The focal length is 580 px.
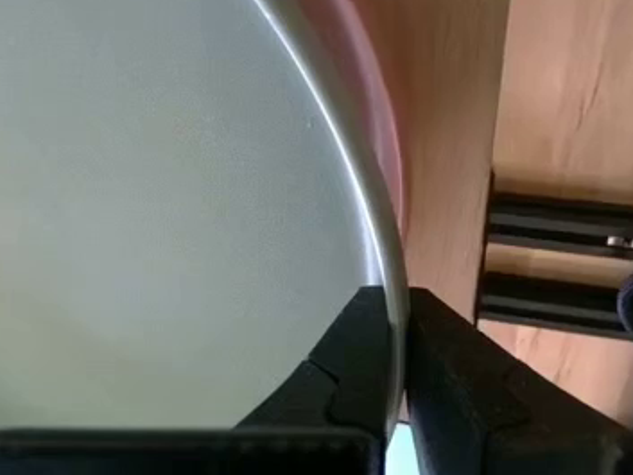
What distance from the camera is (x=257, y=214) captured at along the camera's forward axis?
11.5 cm

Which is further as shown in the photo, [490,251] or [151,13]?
[490,251]

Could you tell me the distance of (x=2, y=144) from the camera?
5.29 inches

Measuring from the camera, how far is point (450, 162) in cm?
13.7

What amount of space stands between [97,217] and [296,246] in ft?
0.166

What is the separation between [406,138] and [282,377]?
6.2 cm

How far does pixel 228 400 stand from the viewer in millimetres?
144

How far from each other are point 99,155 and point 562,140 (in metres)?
0.223

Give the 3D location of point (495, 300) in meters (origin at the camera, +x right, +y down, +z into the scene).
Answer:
(0.102, 0.036, 0.328)

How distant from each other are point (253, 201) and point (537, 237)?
0.217 metres

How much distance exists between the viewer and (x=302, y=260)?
11.6 centimetres

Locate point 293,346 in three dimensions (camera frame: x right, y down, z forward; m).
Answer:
(-0.005, 0.024, 0.128)

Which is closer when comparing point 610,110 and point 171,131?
point 171,131

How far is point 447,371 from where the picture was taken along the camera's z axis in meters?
0.073

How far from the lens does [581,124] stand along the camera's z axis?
0.869ft

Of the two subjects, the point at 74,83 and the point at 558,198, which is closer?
the point at 74,83

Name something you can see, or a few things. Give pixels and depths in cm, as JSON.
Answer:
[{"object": "pale green plate", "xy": [40, 120], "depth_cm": 12.7}]

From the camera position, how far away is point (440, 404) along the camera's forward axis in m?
0.077
